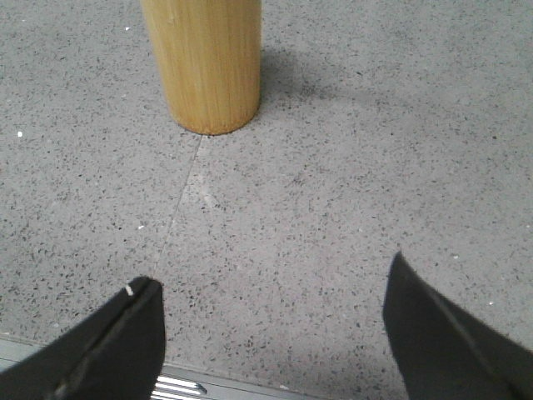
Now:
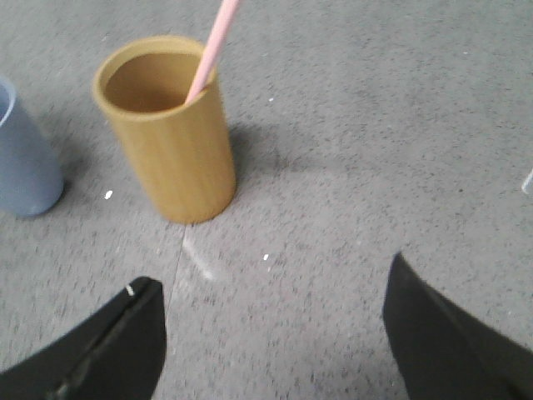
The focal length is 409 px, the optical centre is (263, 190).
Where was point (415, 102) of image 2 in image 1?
[455, 49]
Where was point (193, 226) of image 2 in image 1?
[210, 137]
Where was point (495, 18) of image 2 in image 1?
out of view
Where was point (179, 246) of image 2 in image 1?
[193, 153]
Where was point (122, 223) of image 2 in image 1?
[135, 125]
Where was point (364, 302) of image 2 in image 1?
[382, 229]
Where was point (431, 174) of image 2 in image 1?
[465, 118]
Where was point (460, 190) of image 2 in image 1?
[494, 137]
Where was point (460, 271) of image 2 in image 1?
[485, 212]
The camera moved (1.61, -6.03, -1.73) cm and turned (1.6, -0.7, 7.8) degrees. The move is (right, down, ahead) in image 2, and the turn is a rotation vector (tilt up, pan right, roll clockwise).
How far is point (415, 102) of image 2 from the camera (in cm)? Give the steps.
Same point in image 1: (455, 49)
Lens distortion: small
With the camera's turn undone = (455, 49) rotated by (-1.6, 0.7, -7.8) degrees = (439, 36)
Disparity in y = 36 - 102 = -66 px
Pixels from centre = 36 - 190 = -154 px
Depth = (focal length * move down - pixels from centre * move ahead) / disparity = (409 * (-6.03) - (-154) * (-1.73)) / (-66) = (-2466.27 - 266.42) / (-66) = -2732.69 / (-66) = 41.4 cm
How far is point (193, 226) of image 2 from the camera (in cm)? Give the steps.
Same point in image 1: (210, 137)
Lens distortion: small
With the camera's turn undone = (210, 137) rotated by (-1.6, 0.7, -7.8) degrees = (209, 156)
Disparity in y = 156 - 226 = -70 px
Pixels from centre = 156 - 190 = -34 px
Depth = (focal length * move down - pixels from centre * move ahead) / disparity = (409 * (-6.03) - (-34) * (-1.73)) / (-70) = (-2466.27 - 58.82) / (-70) = -2525.09 / (-70) = 36.1 cm
